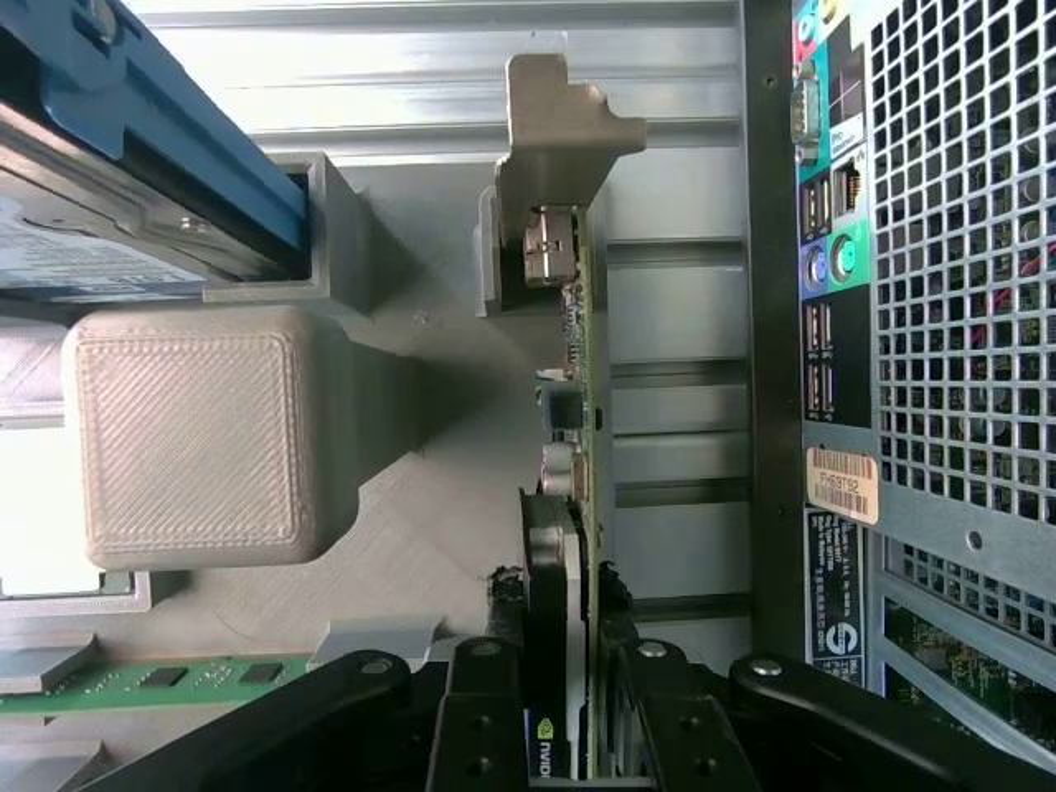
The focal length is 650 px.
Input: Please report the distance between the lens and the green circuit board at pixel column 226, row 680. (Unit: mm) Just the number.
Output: 194
